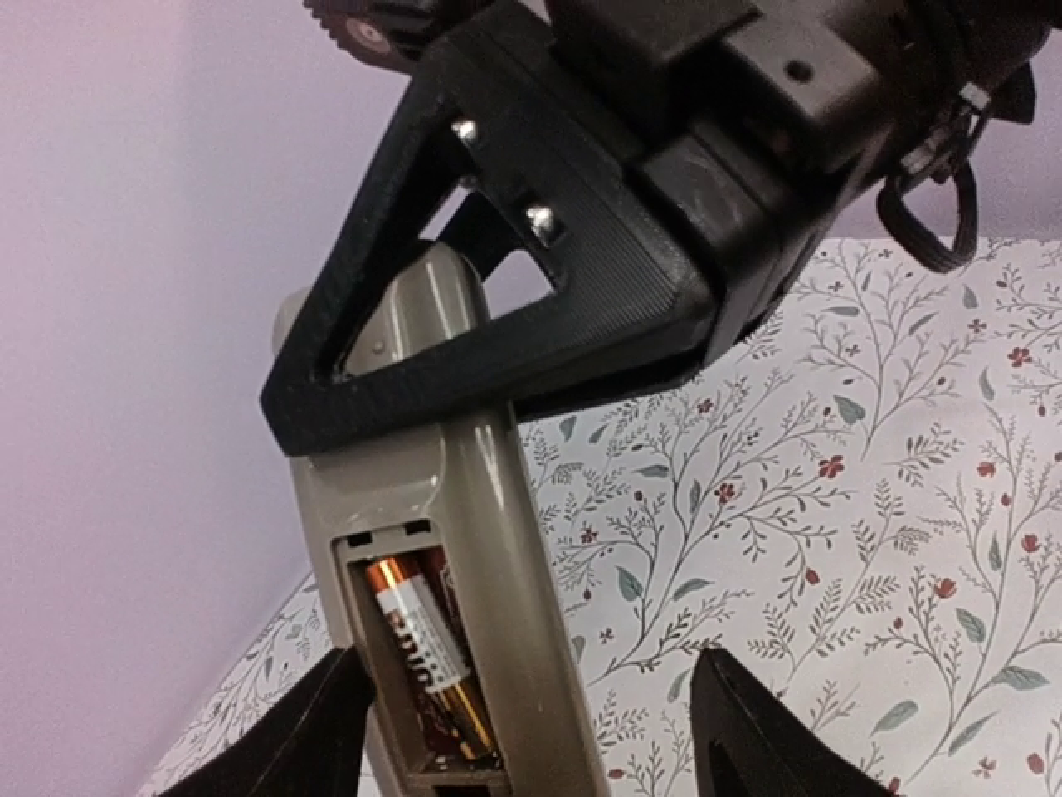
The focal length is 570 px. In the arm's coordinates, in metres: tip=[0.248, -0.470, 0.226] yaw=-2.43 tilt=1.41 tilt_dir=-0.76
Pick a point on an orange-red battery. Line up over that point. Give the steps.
Orange-red battery: at (437, 660)
Where the gripper would land: (528, 683)
Gap right in the picture ≈ -0.014 m
Gap up in the picture ≈ 0.004 m
Picture right, in the arm's axes = (cos(yaw), sin(yaw)) = (cos(-2.43), sin(-2.43)) = (-0.757, -0.653)
Picture up, in the arm's axes = (-sin(yaw), cos(yaw)) = (0.653, -0.757)
Move = gap right × picture right + gap up × picture up = -0.014 × (-0.757, -0.653) + 0.004 × (0.653, -0.757) = (0.013, 0.006) m
Target = tip + move = (0.248, -0.470) + (0.013, 0.006) = (0.261, -0.464) m
Distance to move = √(0.013² + 0.006²) = 0.014 m
Lined up already (within 0.02 m)? 0.014 < 0.02, so yes
